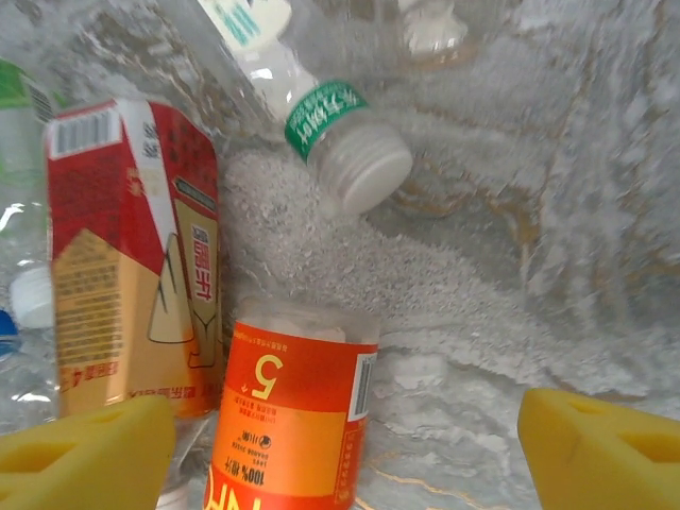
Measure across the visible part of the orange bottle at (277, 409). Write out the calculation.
Physical size ≈ 5.4 cm
Edges: (221, 400), (365, 423)
Apparent size = √((365 - 221)² + (423 - 400)²) = 146 px
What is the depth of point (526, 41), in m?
0.21
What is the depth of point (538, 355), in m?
0.18
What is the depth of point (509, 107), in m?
0.21
